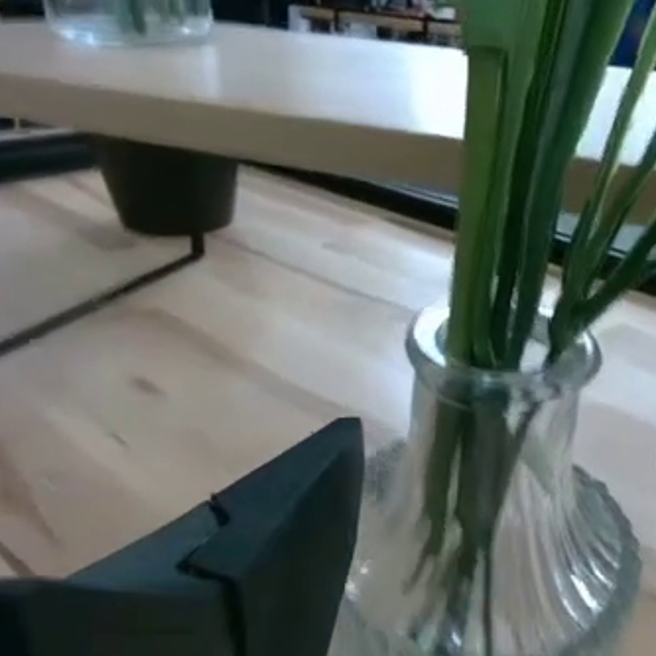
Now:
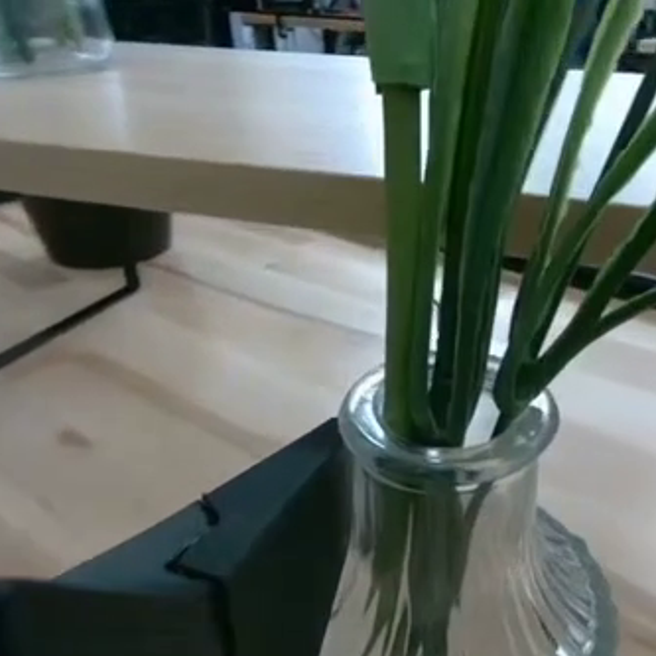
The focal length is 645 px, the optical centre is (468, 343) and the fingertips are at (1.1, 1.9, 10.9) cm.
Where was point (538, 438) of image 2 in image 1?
[583, 371]
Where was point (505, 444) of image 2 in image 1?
[554, 371]
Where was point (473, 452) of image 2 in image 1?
[526, 376]
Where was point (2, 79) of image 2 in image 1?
[118, 47]
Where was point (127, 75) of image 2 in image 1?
[222, 50]
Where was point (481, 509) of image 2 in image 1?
[528, 431]
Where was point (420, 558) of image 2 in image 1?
[468, 476]
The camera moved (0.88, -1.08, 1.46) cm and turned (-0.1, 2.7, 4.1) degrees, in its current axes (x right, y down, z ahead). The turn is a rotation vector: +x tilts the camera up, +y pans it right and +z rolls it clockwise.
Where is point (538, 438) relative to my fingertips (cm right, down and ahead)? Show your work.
Match in image 1: (583, 371)
Lens distortion: small
Corrected for the turn = (583, 371) rotated by (0.1, -2.7, -4.1) degrees = (554, 363)
Parallax in y = 363 - 438 = -75 px
Pixels from centre = 363 - 343 = 20 px
Depth = (focal length * move down - pixels from centre * move ahead) / parallax = (645 * (-1.08) - 20 * 1.46) / (-75) = (-696.6 - 29.2) / (-75) = -725.8 / (-75) = 9.7 cm
Right of the camera = (x - centre x) * depth / focal length = (538 - 468) * 9.7 / 645 = 1.1 cm
Down from the camera = (y - centre y) * depth / focal length = (438 - 343) * 9.7 / 645 = 1.4 cm
From the fingertips = (right, down, depth) - fingertips = (1.1, 1.4, 9.7) - (1.1, 1.9, 10.9) = (0.0, -0.5, -1.2) cm
Is that point where the fingertips would close? yes
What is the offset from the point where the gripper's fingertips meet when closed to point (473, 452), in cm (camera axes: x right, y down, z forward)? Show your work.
Match in image 1: (526, 376)
Lens distortion: small
Corrected for the turn = (526, 376) rotated by (0.1, -2.7, -4.1) degrees = (498, 372)
Parallax in y = 372 - 452 = -80 px
Pixels from centre = 372 - 343 = 29 px
Depth = (focal length * move down - pixels from centre * move ahead) / parallax = (645 * (-1.08) - 29 * 1.46) / (-80) = (-696.6 - 42.34) / (-80) = -738.94 / (-80) = 9.2 cm
Right of the camera = (x - centre x) * depth / focal length = (473 - 468) * 9.2 / 645 = 0.1 cm
Down from the camera = (y - centre y) * depth / focal length = (452 - 343) * 9.2 / 645 = 1.6 cm
From the fingertips = (right, down, depth) - fingertips = (0.1, 1.6, 9.2) - (1.1, 1.9, 10.9) = (-1.0, -0.3, -1.7) cm
Is that point where the fingertips would close? yes
